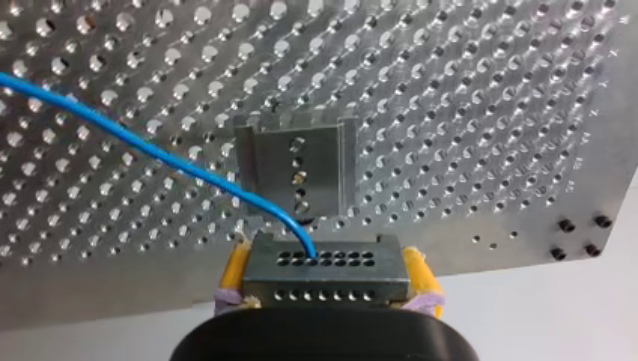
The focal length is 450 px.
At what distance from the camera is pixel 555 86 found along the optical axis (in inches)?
11.30

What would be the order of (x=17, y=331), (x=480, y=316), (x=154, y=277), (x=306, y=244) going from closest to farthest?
1. (x=306, y=244)
2. (x=154, y=277)
3. (x=17, y=331)
4. (x=480, y=316)

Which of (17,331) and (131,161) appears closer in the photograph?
(131,161)

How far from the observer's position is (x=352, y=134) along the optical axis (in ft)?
0.545

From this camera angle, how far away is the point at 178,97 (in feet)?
0.860

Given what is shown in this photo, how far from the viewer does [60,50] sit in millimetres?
241

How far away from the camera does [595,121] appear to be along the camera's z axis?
0.306 m

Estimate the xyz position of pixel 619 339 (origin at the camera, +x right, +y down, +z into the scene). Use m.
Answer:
(0.305, 0.149, 0.463)

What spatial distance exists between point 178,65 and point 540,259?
0.313 metres

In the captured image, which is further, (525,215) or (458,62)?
(525,215)

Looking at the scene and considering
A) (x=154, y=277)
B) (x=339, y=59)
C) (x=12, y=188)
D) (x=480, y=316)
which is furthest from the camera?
(x=480, y=316)

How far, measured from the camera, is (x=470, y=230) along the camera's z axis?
1.141ft

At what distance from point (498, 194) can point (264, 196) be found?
8.73 inches

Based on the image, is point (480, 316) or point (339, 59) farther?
point (480, 316)

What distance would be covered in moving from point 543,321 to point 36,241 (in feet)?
1.412

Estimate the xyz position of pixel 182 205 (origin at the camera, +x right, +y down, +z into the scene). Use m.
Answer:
(-0.093, 0.008, 0.305)

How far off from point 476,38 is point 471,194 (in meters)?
0.113

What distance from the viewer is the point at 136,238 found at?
316 millimetres

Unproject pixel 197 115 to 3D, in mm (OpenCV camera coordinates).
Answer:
(-73, -47, 270)

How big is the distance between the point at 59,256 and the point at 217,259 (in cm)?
10.8

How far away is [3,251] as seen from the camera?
1.019 feet

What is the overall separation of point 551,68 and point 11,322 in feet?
1.387

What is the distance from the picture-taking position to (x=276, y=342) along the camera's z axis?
0.075 metres
